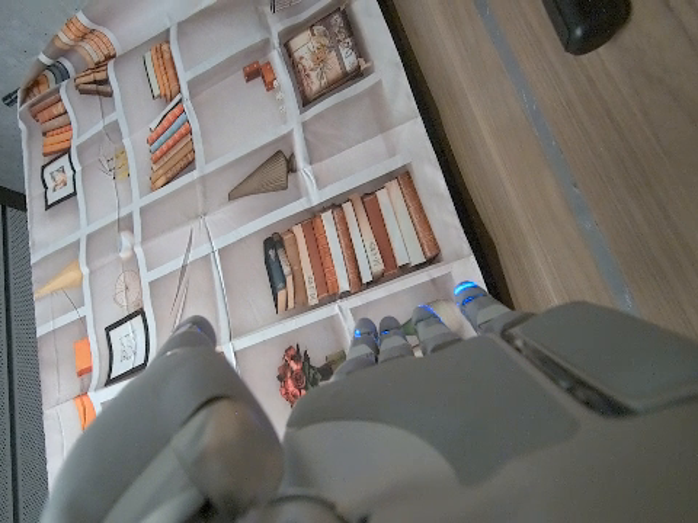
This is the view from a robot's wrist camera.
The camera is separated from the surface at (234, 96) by 24.0 inches.
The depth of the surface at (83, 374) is 21.6 inches.
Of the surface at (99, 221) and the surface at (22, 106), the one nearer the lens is the surface at (99, 221).
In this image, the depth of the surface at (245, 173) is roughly 22.4 inches.
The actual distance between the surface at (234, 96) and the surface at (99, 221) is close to 14.3 inches.
